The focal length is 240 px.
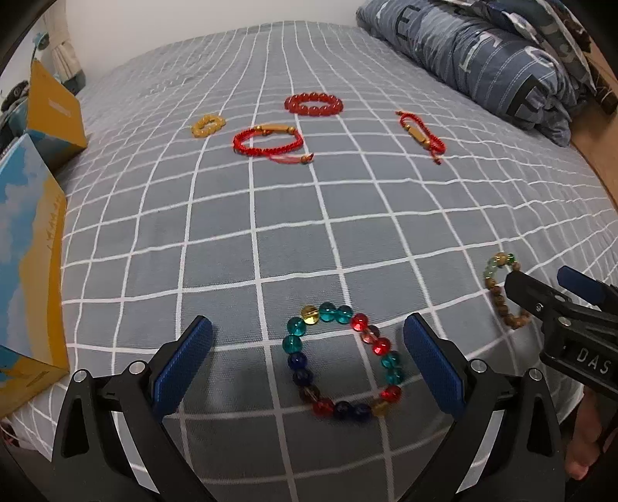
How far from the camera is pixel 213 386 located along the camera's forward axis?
99 millimetres

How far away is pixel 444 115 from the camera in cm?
27.3

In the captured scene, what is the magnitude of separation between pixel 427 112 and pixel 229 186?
0.993ft

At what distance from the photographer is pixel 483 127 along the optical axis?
0.847 ft

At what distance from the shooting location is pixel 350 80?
1.148 ft

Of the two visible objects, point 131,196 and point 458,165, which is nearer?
point 131,196

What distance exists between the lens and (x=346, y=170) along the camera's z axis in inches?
7.32

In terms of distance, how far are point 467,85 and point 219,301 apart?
26.97 inches

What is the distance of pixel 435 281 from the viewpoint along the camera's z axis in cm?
13.6

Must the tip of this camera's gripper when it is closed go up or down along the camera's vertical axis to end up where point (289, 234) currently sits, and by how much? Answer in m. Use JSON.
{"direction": "up", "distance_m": 0.047}

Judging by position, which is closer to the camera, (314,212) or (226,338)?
(226,338)

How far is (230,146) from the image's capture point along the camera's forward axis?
0.204 metres

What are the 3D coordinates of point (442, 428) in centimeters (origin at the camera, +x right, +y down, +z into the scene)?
(7.2, 9.3, 8.5)

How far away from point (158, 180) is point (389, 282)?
208 mm

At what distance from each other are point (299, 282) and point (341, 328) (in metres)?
0.035

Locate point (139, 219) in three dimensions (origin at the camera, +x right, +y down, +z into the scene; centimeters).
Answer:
(-13.7, -2.8, 15.7)

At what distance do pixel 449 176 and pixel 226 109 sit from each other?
0.282m

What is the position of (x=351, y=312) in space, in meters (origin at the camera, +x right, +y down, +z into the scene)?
(0.024, 0.032, 0.124)

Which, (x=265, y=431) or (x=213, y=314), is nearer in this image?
(x=265, y=431)

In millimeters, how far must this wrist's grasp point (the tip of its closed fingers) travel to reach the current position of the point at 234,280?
47

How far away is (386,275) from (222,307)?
0.321 feet

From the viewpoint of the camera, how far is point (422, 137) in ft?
0.705

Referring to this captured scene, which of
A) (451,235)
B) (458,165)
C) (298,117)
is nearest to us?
(451,235)

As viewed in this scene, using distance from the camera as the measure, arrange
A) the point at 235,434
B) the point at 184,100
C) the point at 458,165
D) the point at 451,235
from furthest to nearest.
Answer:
the point at 184,100 > the point at 458,165 > the point at 451,235 > the point at 235,434

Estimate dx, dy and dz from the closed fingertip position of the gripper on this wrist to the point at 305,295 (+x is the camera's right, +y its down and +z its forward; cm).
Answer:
(-0.1, -1.1, 0.1)

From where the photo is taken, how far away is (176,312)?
12.1cm

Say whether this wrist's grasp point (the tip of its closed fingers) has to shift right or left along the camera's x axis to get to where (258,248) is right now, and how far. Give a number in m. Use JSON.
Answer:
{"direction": "left", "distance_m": 0.030}
